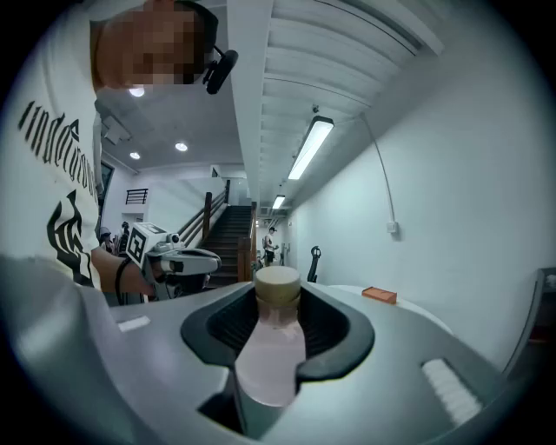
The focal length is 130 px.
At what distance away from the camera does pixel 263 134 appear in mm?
1584

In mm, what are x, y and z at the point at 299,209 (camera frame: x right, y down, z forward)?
(552, -284, 3740)

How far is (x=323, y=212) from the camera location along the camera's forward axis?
226.8cm

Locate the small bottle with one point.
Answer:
(265, 348)

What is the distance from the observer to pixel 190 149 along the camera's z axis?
4.560m

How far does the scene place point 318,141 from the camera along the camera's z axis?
120.8 centimetres

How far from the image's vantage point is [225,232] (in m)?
3.784

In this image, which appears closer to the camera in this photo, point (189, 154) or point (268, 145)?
point (268, 145)

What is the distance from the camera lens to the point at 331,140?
1.651 meters

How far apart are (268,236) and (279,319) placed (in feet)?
16.057

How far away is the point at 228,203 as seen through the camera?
228.31 inches

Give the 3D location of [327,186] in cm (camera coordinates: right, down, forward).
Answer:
(81.0, -56.4, 211.6)

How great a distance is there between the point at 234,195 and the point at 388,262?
237.93 inches

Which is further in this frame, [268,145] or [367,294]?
[268,145]

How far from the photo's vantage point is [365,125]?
1.138 metres

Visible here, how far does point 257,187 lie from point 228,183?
3773mm

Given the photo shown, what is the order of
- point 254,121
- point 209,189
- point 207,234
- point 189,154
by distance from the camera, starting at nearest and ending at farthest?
point 254,121 → point 207,234 → point 209,189 → point 189,154

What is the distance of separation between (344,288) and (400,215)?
875mm
